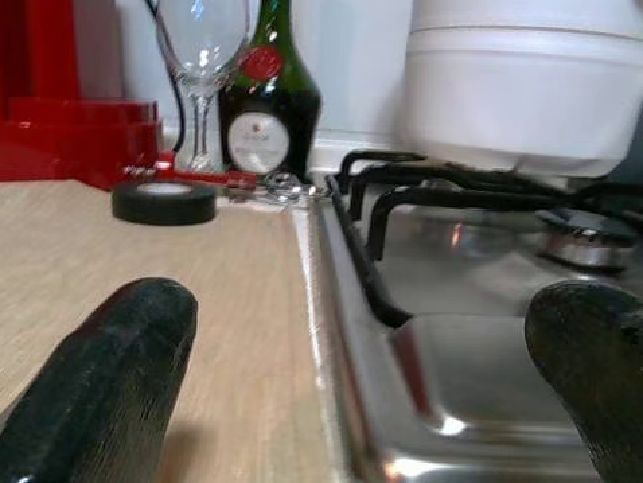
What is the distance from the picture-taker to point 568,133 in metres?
0.37

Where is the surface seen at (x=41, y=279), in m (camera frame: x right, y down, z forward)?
(-0.114, 0.015, 0.218)

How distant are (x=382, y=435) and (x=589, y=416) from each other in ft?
0.16

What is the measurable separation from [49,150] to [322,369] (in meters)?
0.31

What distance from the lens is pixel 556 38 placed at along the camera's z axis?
1.159ft

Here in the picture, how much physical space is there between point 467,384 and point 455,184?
309mm

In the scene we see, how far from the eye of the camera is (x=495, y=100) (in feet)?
1.22

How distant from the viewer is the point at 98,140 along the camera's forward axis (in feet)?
1.34

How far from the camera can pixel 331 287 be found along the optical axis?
0.729ft

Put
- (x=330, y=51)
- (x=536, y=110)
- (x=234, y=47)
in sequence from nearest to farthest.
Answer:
(x=536, y=110) → (x=234, y=47) → (x=330, y=51)

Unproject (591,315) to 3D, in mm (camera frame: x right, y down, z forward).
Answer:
(43, 12, 85)

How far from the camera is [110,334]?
0.236ft

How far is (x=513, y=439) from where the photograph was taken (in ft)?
0.40

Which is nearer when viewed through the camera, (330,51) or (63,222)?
(63,222)

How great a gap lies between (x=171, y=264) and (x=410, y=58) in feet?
0.90

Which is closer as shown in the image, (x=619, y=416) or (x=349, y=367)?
(x=619, y=416)

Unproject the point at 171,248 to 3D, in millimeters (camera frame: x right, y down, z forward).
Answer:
(-77, 4, 277)

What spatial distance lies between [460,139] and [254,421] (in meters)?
0.30

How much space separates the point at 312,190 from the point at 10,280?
24.0 cm

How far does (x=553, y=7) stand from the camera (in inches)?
13.78

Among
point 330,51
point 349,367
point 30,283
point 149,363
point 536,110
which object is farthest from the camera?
point 330,51

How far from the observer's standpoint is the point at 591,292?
89mm

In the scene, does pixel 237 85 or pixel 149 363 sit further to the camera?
pixel 237 85
